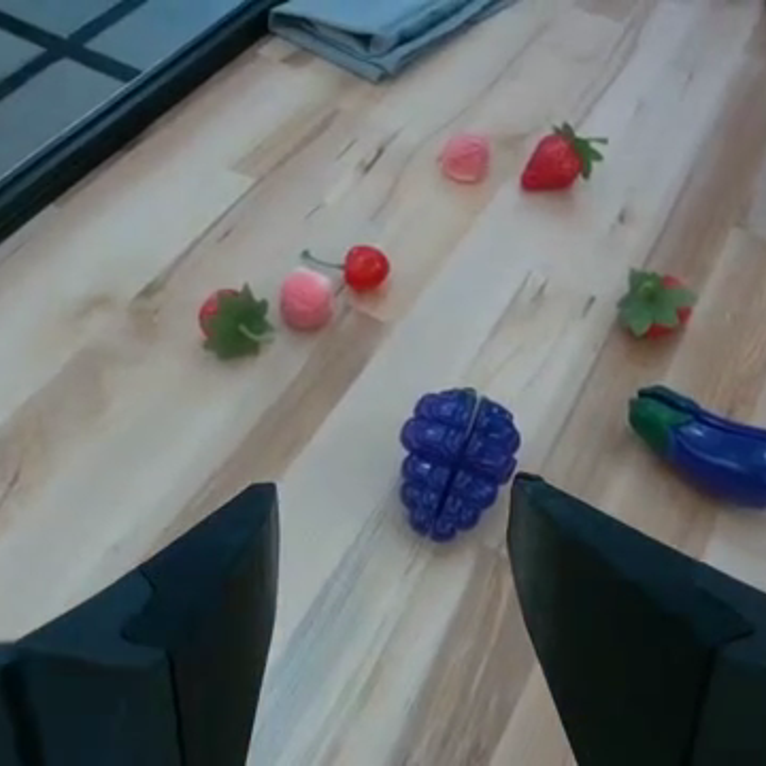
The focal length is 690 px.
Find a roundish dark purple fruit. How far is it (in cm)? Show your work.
Pixel: (458, 435)
Edges: (412, 526), (488, 399)
Size in pixels = √((488 − 412)² + (526 − 399)²) = 148 px
Physical size ≈ 6.2 cm
Depth = focal length × physical size / size in pixels = 690 × 6.2 / 148 = 28.9 cm
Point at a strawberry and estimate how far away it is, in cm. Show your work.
Pixel: (562, 158)
Edges: (533, 151), (588, 174)
Size in pixels = √((588 − 533)² + (174 − 151)²) = 60 px
Physical size ≈ 3.6 cm
Depth = focal length × physical size / size in pixels = 690 × 3.6 / 60 = 41.4 cm
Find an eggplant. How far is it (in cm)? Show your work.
Pixel: (737, 460)
Edges: (698, 487), (725, 420)
Size in pixels = √((725 − 698)² + (487 − 420)²) = 72 px
Physical size ≈ 3.2 cm
Depth = focal length × physical size / size in pixels = 690 × 3.2 / 72 = 30.7 cm
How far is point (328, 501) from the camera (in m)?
0.312
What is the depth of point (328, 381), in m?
0.348
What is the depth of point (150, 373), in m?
0.351
